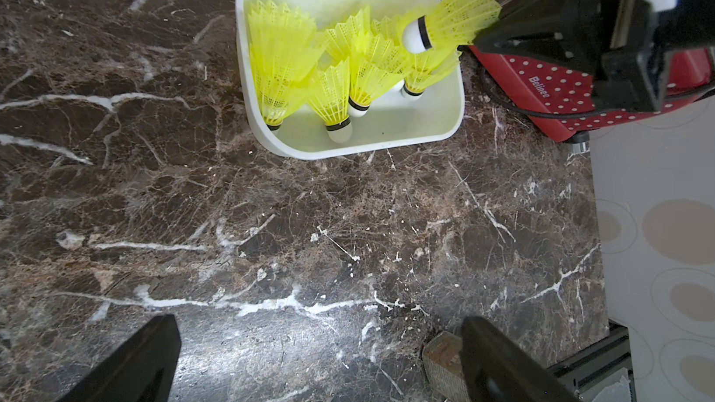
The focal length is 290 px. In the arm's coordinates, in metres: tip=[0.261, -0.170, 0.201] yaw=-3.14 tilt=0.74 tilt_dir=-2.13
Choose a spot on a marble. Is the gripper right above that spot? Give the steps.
Marble: pixel (102, 204)
Going straight down, the gripper lands at: (225, 251)
Offset right in the image ~ -0.096 m
Offset up in the image ~ 0.039 m
Image right, in the arm's axes = (cos(yaw), sin(yaw)) = (cos(-3.14), sin(-3.14)) = (-1.000, -0.002)
Image up, in the arm's axes = (-sin(yaw), cos(yaw)) = (0.002, -1.000)
Move = offset right * image right + offset up * image up = -0.096 * (-1.000, -0.002) + 0.039 * (0.002, -1.000) = (0.096, -0.039) m
Target = tip + move = (0.261, -0.170) + (0.096, -0.039) = (0.357, -0.209) m
Length of the move = sqrt(0.096**2 + (-0.039)**2) = 0.104 m
Lined up (within 0.02 m)? 0.104 >= 0.02, so no
